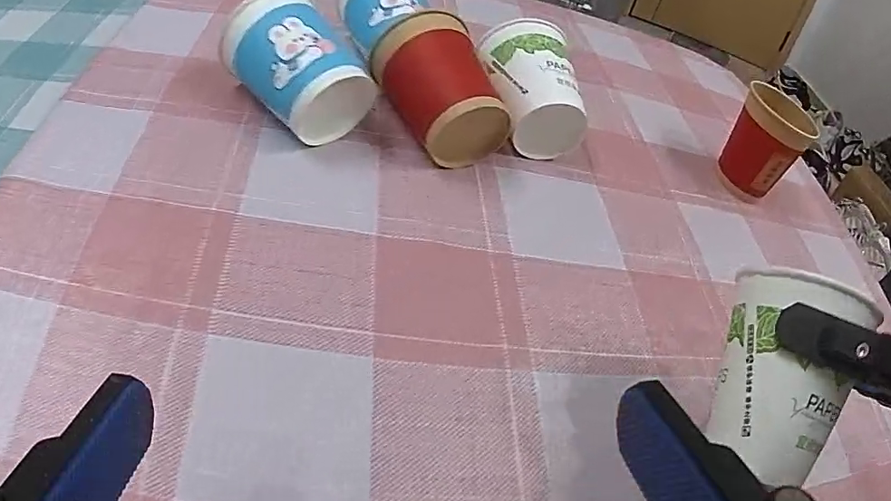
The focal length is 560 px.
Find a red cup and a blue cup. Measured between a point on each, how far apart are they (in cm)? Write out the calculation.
Red cup: at (772, 130), depth ≈ 36.4 cm
Blue cup: at (289, 57), depth ≈ 31.3 cm
Gap in the image plane ≈ 36.7 cm
Depth gap = 36.4 − 31.3 = 5.1 cm
Total distance = √(gap in the image plane² + depth gap²) = √(36.7² + 5.1²) = 37.1 cm
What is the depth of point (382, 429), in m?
0.223
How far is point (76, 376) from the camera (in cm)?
20.8
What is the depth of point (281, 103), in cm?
31.9
